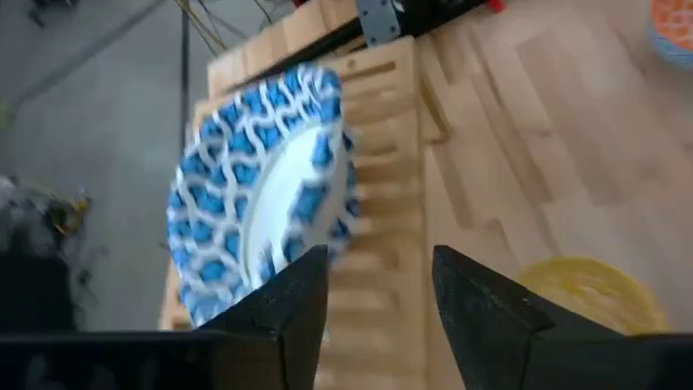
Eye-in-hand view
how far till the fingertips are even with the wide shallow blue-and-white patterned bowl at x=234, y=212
Looks like 16.5 cm.
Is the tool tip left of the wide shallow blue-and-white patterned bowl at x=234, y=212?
No
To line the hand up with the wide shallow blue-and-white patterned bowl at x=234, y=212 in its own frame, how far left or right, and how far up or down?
Move 10.4 cm left and 5.2 cm down.
